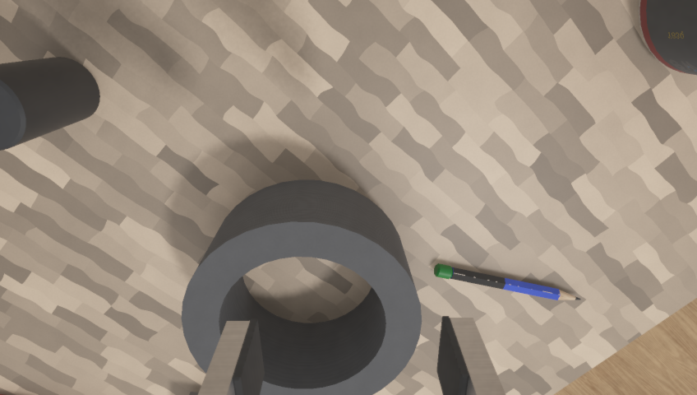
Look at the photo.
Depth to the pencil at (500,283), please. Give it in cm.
22.9 centimeters
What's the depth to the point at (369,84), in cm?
19.0 centimeters
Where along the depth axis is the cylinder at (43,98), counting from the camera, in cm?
15.1 centimeters
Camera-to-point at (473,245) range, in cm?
22.7 centimeters
